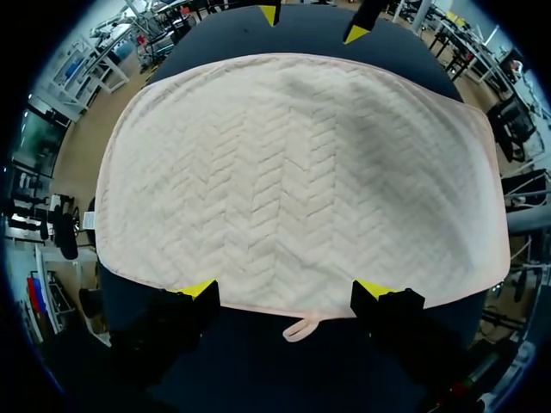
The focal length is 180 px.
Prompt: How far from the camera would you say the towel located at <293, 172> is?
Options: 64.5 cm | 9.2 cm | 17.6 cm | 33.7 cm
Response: 17.6 cm

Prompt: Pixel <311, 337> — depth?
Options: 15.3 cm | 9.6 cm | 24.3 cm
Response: 15.3 cm

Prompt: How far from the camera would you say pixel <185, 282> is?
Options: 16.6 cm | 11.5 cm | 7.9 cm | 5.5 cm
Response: 16.6 cm

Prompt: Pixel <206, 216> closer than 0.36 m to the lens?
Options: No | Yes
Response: Yes

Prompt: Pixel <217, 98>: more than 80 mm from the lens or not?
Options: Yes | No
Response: Yes

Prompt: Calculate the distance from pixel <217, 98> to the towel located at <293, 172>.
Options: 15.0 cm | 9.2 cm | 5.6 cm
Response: 15.0 cm

